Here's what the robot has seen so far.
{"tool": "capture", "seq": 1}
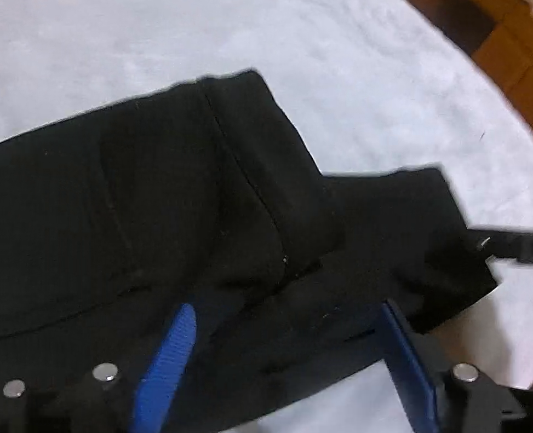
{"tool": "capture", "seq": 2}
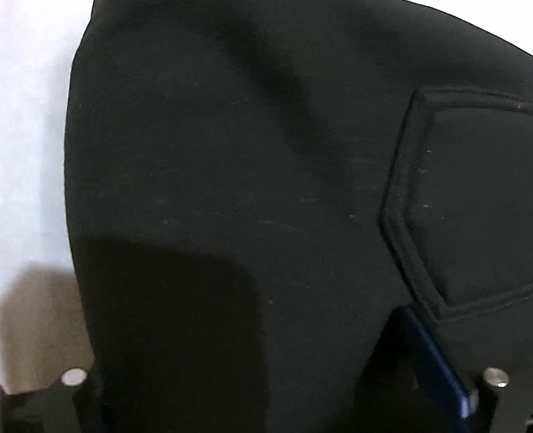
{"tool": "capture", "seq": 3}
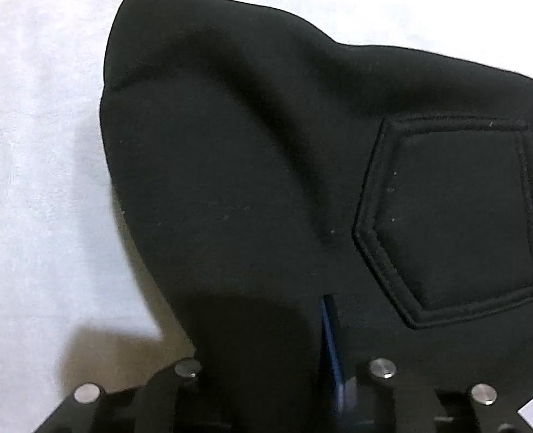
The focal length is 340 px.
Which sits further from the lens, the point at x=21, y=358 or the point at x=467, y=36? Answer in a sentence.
I'd go with the point at x=467, y=36.
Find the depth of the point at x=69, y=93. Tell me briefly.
0.185 m.
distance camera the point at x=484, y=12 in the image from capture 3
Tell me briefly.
0.275 m or so.
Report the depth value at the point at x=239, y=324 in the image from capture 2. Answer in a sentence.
It's about 0.095 m away.
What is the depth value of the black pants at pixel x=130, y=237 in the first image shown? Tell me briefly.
Approximately 0.171 m.
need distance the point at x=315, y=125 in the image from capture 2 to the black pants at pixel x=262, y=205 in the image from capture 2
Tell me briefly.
Roughly 0.035 m.
